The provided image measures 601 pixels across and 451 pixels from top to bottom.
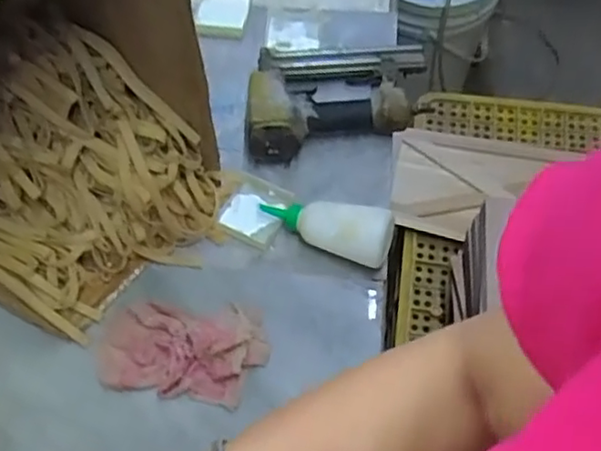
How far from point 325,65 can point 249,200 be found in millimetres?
206

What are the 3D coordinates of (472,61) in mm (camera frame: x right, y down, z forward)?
(398, -376, 1555)

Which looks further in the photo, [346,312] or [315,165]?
[315,165]

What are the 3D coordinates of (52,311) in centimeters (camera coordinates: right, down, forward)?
(-25.7, 9.1, 68.4)

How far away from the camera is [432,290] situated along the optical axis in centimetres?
113.5

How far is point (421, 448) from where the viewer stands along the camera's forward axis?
346 millimetres

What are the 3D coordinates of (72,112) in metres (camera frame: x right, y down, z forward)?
(-0.228, -0.111, 0.678)

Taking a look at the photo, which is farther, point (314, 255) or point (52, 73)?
point (314, 255)

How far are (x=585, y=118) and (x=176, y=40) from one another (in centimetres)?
95.7

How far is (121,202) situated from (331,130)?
0.869 feet

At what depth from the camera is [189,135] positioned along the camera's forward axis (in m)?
0.728

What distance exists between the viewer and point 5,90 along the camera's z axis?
651 millimetres

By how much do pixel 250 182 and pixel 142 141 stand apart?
5.45 inches

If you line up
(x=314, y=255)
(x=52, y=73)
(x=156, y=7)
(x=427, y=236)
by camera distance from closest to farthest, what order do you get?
(x=156, y=7) < (x=52, y=73) < (x=314, y=255) < (x=427, y=236)

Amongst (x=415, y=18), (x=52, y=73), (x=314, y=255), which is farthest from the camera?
(x=415, y=18)

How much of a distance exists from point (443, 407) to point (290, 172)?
19.41 inches

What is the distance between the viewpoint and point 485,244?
3.012ft

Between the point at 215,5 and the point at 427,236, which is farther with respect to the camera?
the point at 427,236

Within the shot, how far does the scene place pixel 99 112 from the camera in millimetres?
700

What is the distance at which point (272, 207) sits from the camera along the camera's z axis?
30.02 inches

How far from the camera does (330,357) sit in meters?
0.702

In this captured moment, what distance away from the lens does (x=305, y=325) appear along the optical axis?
2.315ft

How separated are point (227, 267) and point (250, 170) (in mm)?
132
